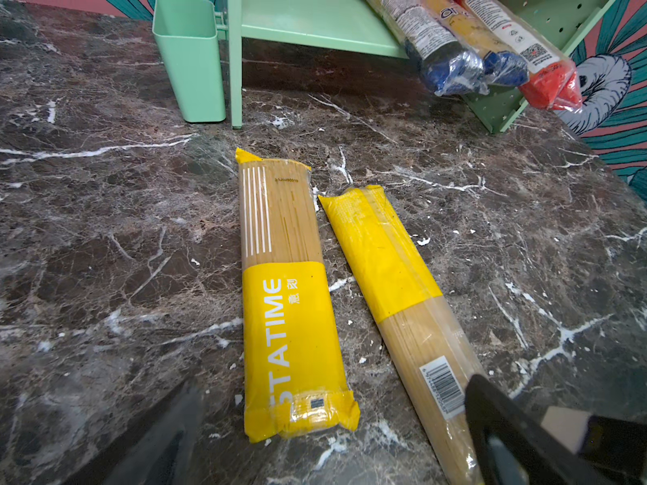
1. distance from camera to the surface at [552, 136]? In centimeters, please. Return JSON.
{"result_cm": 59.2}
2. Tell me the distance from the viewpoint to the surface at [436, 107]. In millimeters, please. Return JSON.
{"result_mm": 537}
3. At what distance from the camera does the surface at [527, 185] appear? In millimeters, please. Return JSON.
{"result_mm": 465}
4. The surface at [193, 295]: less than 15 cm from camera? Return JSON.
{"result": false}
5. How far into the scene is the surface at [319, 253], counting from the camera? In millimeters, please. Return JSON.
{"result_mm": 278}
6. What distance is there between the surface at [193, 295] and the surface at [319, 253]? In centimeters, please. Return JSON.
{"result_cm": 12.1}
